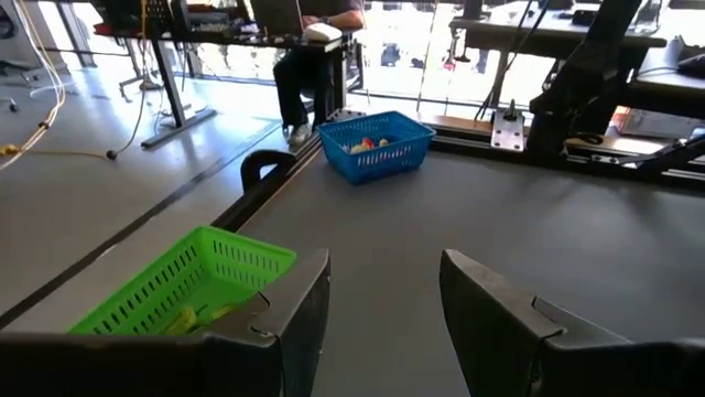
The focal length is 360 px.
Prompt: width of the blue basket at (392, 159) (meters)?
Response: Something like 0.164 meters.

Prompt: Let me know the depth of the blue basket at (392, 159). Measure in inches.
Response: It's roughly 20.5 inches from the lens.

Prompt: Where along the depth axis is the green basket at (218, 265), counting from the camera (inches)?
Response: It's about 14.0 inches away.

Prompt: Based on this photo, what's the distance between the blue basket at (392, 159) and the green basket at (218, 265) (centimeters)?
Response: It's about 28.2 centimeters.

